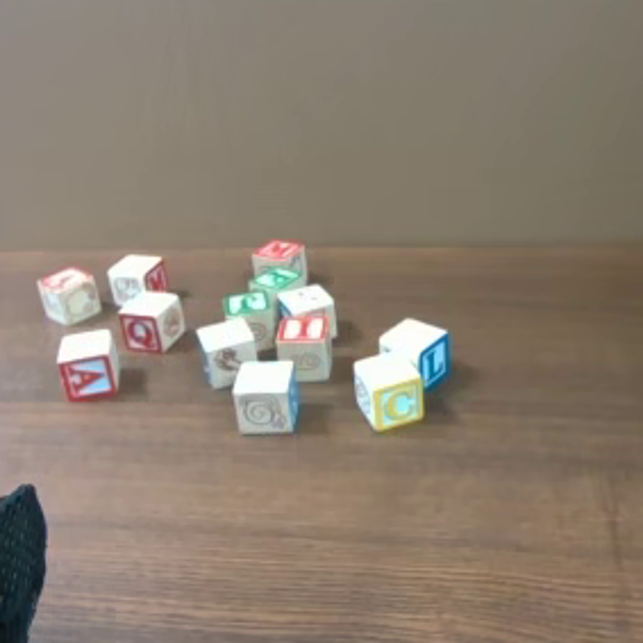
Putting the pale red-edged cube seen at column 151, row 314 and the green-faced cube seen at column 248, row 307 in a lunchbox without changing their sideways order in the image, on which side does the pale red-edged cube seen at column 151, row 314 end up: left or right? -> left
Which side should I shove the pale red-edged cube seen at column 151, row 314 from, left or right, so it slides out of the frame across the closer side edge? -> right
